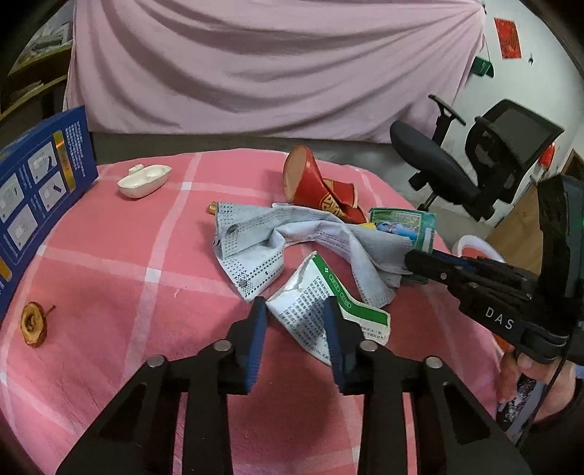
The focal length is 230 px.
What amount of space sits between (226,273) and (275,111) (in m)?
0.866

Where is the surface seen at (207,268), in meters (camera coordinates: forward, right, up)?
(0.131, -0.053, -0.014)

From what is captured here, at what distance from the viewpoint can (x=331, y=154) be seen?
107.2 centimetres

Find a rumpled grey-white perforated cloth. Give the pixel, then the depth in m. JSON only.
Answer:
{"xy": [256, 238], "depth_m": 0.140}

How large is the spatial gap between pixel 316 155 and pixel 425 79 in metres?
0.711

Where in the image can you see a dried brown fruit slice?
[35,323]

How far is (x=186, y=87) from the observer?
61.9cm

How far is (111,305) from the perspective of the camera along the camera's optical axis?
0.092 metres

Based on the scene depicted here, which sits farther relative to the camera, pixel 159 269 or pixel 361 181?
pixel 361 181

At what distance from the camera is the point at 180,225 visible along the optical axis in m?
0.147

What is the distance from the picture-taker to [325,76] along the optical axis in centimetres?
70.8

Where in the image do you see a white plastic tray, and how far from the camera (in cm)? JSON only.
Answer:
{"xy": [144, 175], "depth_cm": 15.7}

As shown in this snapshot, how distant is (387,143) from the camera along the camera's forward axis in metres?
1.031

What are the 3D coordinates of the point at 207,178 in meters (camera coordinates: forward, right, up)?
(0.195, -0.081, 0.065)

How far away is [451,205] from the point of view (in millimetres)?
1479

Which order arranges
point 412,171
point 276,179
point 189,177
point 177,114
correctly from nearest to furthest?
point 189,177, point 276,179, point 177,114, point 412,171

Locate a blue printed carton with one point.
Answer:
(40, 183)

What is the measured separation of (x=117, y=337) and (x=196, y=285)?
2.27 inches

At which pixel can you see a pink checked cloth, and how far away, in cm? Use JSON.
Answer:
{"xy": [110, 263], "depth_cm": 10.6}

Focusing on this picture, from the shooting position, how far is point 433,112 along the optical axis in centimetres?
82.5

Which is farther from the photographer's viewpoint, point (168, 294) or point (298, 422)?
point (168, 294)

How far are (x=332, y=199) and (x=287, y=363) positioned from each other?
5.11 inches
